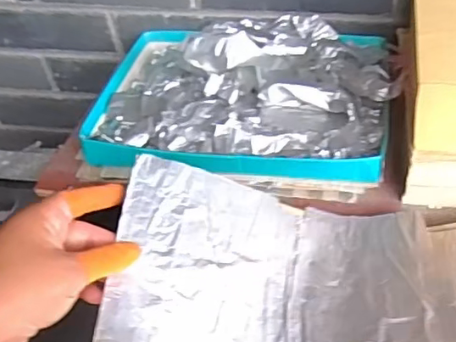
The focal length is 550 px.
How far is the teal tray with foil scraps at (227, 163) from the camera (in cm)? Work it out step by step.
Edges: (78, 131), (385, 139)
True span ≈ 32.3 cm
Span in the image = √((385 − 78)² + (139 − 131)²) = 307 px
Distance from the camera = focal length × true span ÷ span in the image = 550 × 32.3 ÷ 307 = 57.9 cm
